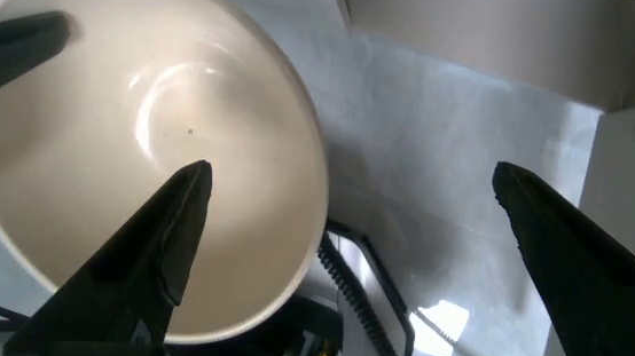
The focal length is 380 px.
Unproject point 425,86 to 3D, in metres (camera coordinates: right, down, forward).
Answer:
(0.187, -0.158, 0.645)

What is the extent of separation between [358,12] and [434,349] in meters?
0.591

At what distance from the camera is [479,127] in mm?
630

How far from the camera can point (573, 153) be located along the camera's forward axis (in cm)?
60.1

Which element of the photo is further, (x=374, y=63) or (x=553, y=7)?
(x=374, y=63)

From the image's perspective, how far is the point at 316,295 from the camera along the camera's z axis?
49.2 cm

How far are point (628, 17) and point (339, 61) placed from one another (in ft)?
1.343

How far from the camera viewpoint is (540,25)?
485 millimetres

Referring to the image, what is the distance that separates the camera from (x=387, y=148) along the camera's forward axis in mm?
667

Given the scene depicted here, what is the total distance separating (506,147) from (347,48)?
32.0cm

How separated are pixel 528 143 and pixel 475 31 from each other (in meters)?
0.226

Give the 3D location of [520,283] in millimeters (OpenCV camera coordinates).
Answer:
(350, 182, 636)

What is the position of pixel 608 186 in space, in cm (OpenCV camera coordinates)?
(35.1, 1.0, 44.4)

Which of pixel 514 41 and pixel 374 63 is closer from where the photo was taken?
pixel 514 41

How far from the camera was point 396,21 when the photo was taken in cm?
52.3

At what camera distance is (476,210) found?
64.2cm

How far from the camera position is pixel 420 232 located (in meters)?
0.666

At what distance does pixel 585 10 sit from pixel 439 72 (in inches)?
8.52

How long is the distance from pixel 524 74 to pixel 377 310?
0.367 metres

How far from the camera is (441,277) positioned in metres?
0.663
